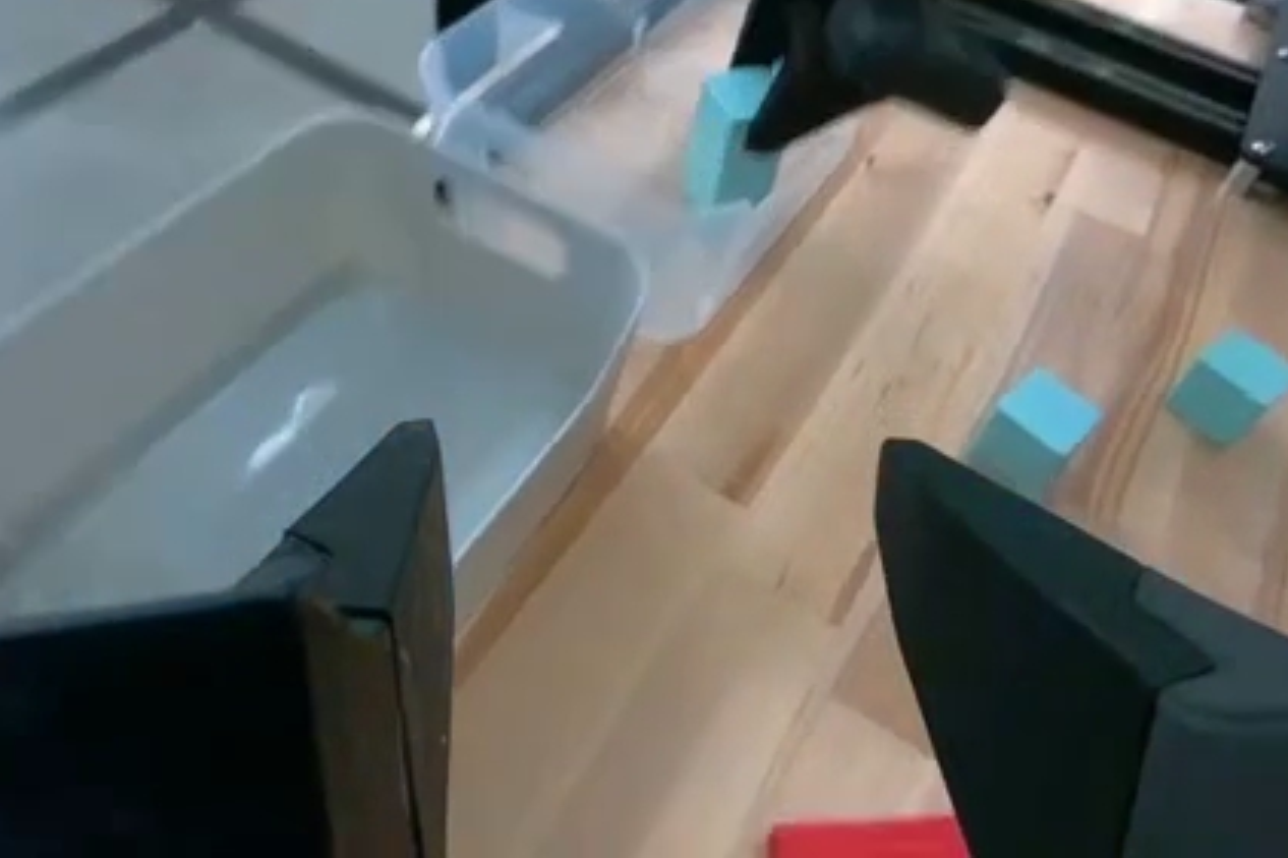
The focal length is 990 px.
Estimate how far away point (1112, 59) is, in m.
0.549
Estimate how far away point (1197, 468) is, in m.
0.382
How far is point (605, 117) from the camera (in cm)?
48.0
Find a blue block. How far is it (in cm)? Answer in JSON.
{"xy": [1237, 383], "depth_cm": 37.4}
